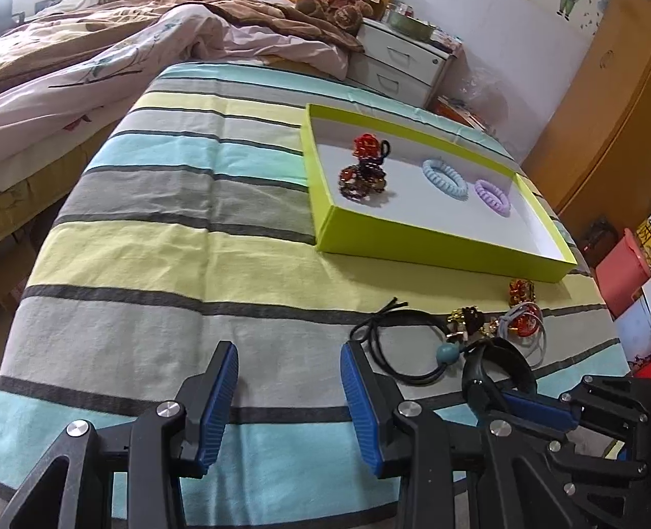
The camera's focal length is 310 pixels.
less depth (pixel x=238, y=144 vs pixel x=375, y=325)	pixel x=375, y=325
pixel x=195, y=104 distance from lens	26.0 cm
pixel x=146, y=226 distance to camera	15.1 cm
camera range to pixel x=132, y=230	14.6 cm
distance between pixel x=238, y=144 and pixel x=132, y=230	12.2 cm
